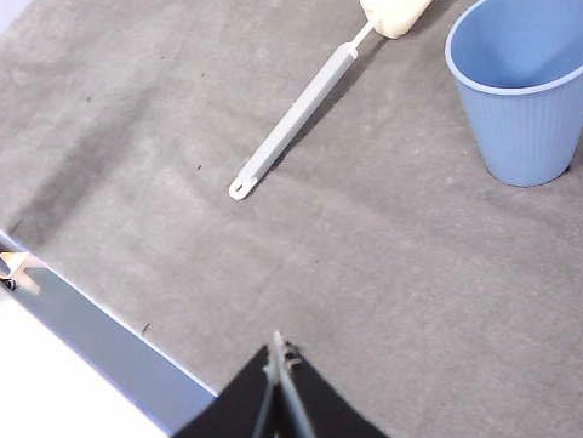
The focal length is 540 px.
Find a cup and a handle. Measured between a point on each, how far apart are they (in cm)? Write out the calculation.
Cup: at (524, 51), depth ~ 34.3 cm
Handle: at (264, 157), depth ~ 46.0 cm
Difference across the image ~ 17.1 cm
Depth difference = 46.0 - 34.3 = 11.7 cm
Total distance = sqrt(difference across the image**2 + depth difference**2) = sqrt(17.1**2 + 11.7**2) = 20.7 cm
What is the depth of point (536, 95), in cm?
28.2
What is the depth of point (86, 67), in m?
0.65
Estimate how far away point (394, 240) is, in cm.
39.2
